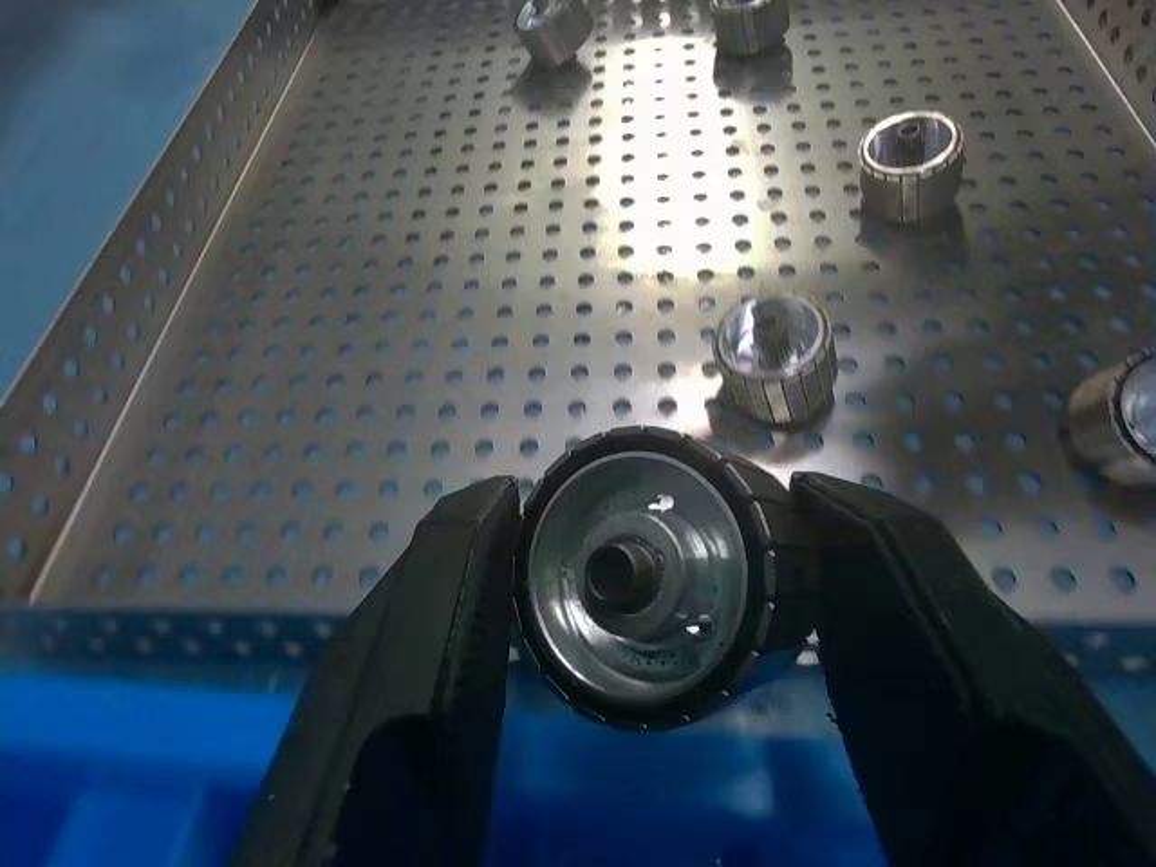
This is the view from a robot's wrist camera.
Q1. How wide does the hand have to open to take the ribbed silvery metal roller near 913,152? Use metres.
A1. Around 0.034 metres across.

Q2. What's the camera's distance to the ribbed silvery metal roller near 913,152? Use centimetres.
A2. Close to 27.0 centimetres.

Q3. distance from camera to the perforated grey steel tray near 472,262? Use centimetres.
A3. Estimated at 29.2 centimetres.

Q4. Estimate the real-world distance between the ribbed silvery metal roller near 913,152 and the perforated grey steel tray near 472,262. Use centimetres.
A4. Estimated: 17.7 centimetres.

